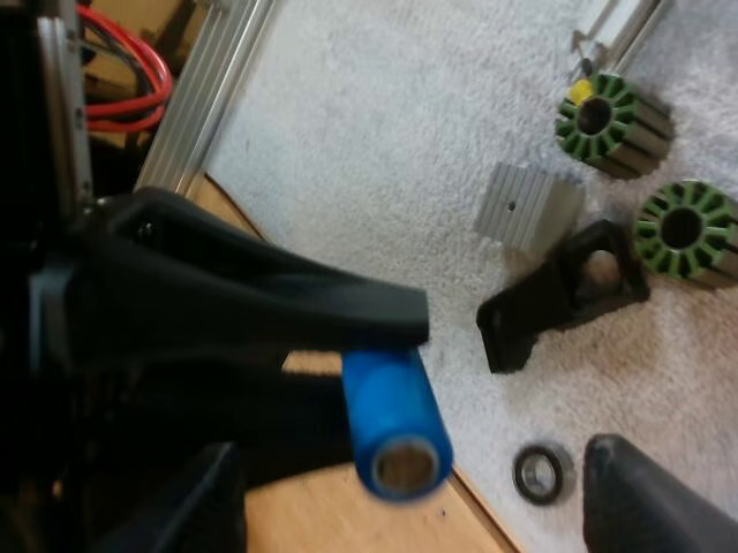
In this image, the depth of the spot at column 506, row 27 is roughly 410 mm.
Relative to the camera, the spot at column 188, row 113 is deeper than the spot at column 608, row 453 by 527 mm.
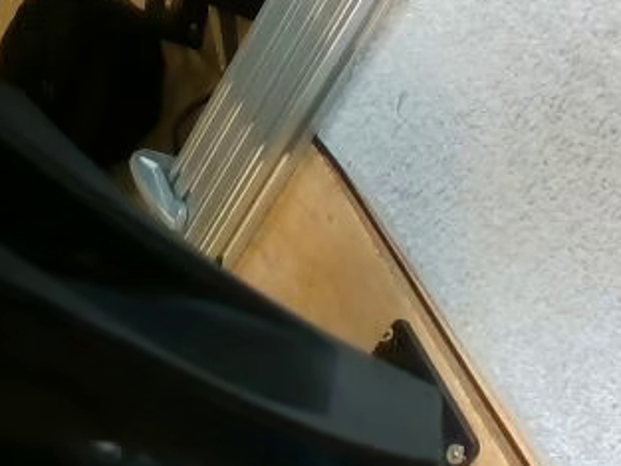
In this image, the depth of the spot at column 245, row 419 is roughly 131 mm.
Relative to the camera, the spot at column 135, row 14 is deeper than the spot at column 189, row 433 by 2022 mm.
